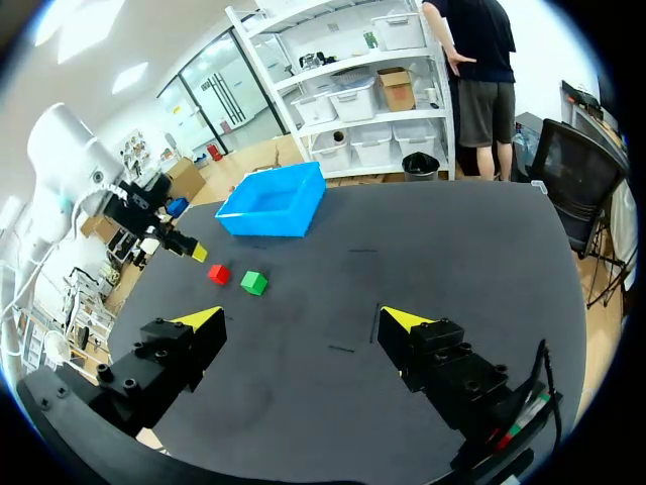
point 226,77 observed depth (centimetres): 272.4
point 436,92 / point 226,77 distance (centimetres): 338.2
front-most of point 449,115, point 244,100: point 449,115
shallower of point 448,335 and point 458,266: point 448,335
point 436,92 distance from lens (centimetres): 99.5
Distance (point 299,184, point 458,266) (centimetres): 40.0
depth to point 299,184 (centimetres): 52.1
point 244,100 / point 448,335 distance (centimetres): 400.4
